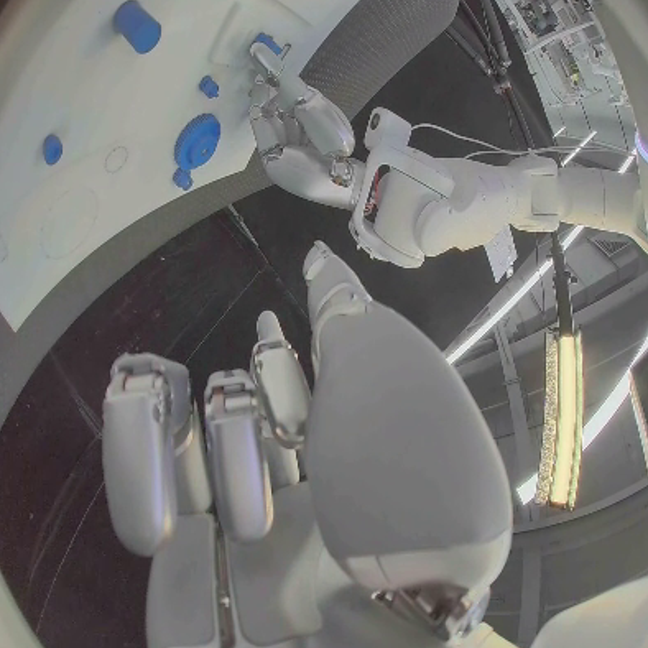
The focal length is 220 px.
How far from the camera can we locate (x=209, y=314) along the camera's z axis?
81.1cm

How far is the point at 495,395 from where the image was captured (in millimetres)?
2230

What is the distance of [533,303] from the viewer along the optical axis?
2.326m

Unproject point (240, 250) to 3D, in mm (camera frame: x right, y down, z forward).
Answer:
(-372, -265, 943)

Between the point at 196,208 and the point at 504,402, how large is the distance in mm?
3152

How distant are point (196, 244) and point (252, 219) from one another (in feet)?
0.952

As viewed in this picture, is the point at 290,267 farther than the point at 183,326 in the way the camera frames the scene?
Yes

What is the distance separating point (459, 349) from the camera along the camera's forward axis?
2215 mm

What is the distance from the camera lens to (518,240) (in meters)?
0.952

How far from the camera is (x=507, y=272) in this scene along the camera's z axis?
1005 millimetres

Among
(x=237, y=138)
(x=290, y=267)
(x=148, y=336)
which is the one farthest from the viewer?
(x=290, y=267)

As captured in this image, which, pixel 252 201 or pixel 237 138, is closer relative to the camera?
pixel 237 138

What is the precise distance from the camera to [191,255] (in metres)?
0.777

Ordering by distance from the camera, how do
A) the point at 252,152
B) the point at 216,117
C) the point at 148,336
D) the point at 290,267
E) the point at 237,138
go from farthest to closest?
the point at 290,267 > the point at 148,336 > the point at 252,152 > the point at 237,138 > the point at 216,117

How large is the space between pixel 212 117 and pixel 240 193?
271mm

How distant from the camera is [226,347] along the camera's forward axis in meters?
0.825

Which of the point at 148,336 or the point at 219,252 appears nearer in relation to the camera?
the point at 148,336

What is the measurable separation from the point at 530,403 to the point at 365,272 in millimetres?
2675

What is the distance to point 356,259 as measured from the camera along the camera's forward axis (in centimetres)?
103.9

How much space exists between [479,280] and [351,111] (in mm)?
978

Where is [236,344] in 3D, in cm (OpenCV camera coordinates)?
(-35.4, 6.2, 85.3)

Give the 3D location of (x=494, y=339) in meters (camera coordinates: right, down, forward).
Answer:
(2.279, 0.130, 2.430)

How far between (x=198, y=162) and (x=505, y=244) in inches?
54.56
